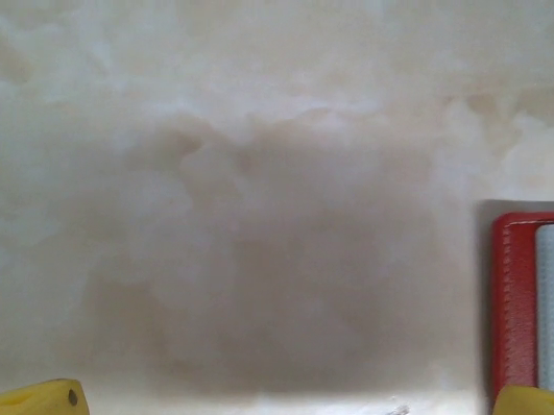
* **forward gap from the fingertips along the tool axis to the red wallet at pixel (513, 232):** 2.0 in
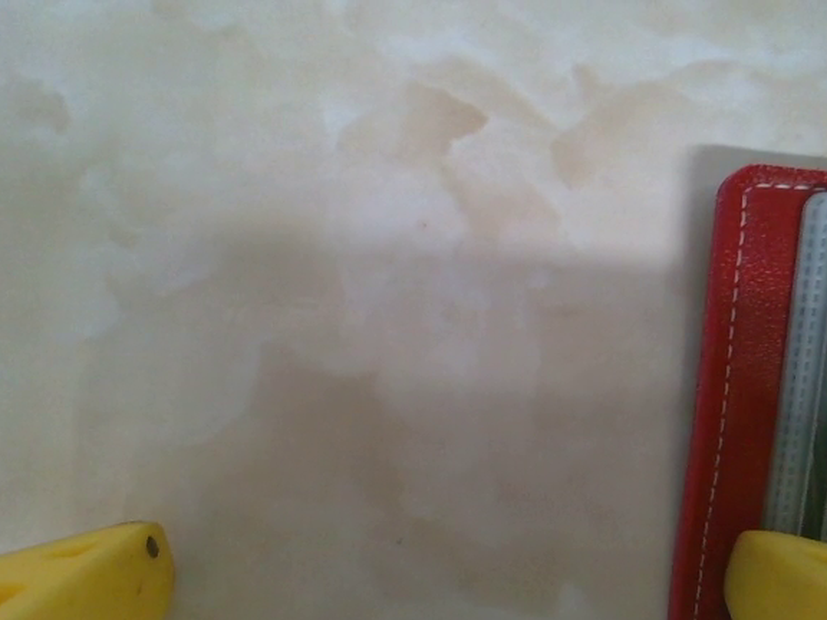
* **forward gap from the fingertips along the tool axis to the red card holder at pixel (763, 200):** 0.8 in
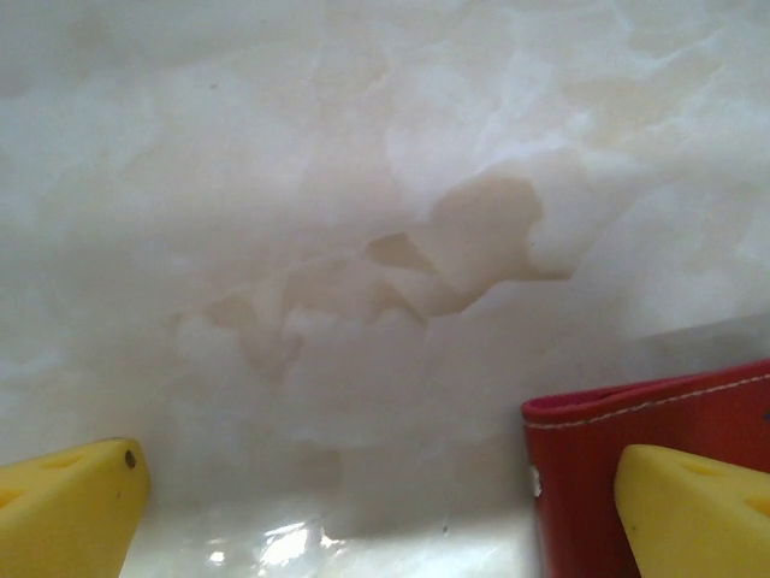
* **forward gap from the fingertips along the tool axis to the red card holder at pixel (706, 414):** 0.4 in
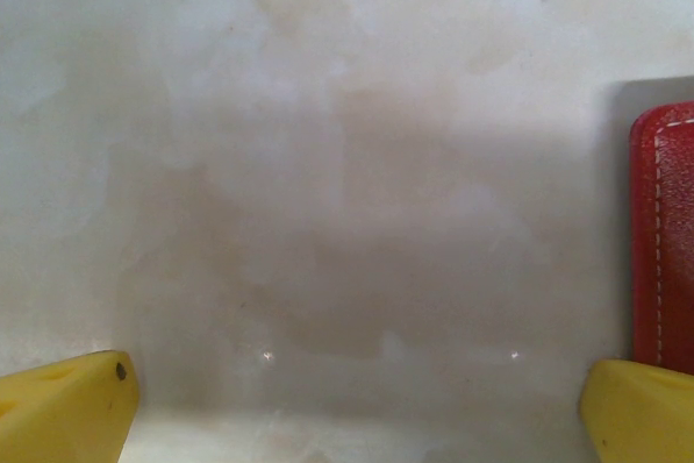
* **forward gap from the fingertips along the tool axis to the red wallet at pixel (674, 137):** 0.3 in
